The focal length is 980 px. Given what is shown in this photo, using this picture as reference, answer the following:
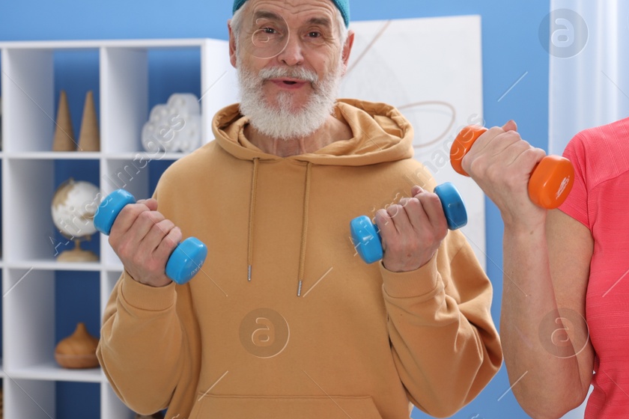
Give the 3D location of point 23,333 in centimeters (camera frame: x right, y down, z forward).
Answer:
(-96, 41, 336)

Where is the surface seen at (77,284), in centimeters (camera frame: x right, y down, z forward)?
(-82, 26, 351)

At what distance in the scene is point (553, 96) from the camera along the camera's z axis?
274 cm

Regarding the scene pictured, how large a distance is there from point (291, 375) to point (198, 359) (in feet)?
0.55

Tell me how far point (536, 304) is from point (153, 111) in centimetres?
217

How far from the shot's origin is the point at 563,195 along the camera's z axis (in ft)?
3.75

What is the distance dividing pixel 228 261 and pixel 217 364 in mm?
150

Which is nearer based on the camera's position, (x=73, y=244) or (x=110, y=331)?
(x=110, y=331)

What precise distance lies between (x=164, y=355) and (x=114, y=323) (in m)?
0.09

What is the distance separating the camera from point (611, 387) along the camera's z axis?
1151 mm

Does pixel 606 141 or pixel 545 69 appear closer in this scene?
pixel 606 141

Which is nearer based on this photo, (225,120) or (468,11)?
(225,120)

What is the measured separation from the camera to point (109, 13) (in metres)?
3.46

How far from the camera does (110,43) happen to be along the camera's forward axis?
3.13 meters

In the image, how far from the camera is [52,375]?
325 centimetres

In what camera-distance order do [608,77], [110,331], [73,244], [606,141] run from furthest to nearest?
[73,244] → [608,77] → [110,331] → [606,141]

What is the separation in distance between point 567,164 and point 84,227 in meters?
2.34

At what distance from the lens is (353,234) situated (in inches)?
50.8

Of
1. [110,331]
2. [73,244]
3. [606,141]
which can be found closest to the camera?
[606,141]

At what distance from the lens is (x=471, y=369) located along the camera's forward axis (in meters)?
1.44

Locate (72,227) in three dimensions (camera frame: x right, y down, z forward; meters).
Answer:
(-0.77, 0.06, 3.24)

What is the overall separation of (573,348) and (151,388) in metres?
0.63

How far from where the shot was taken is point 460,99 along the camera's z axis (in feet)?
9.85
